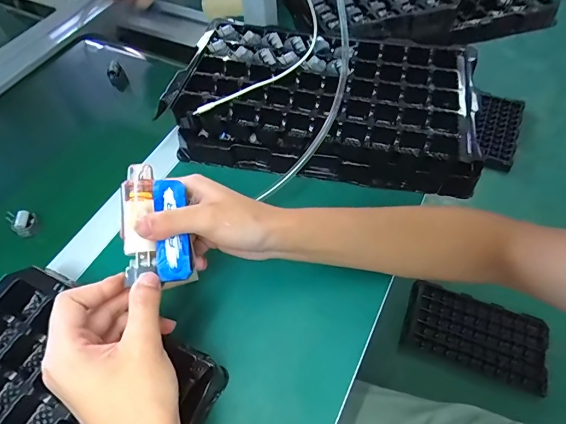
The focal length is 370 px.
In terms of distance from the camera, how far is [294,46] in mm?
497

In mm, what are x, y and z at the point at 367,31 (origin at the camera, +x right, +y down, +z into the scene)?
(123, -262, 537)

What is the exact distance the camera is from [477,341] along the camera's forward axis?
40.22 inches

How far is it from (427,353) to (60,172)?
0.97m

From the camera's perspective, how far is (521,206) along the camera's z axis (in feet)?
4.95

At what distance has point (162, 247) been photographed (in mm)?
279

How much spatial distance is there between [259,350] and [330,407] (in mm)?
81

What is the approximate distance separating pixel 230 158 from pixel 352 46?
0.748 ft

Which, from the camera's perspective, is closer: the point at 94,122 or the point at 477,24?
the point at 477,24

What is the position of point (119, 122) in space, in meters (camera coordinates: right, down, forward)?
(-0.293, -0.161, 0.664)

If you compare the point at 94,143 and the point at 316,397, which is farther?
the point at 94,143

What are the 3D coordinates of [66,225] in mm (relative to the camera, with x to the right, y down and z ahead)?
(-380, 24, 650)

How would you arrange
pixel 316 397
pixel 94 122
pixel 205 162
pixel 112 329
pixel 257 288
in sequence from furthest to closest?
pixel 94 122 → pixel 205 162 → pixel 257 288 → pixel 316 397 → pixel 112 329

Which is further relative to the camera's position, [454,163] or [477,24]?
[477,24]

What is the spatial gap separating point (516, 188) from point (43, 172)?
153.0 cm

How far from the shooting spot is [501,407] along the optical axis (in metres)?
1.03

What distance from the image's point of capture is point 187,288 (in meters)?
0.39

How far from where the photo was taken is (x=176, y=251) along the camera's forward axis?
28.3cm

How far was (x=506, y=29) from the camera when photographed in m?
0.57

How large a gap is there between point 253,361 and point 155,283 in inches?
5.28

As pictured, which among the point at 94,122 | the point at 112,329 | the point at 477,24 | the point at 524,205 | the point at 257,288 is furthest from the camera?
the point at 524,205

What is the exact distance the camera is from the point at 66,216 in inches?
25.38

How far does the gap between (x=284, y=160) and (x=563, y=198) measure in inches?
58.76
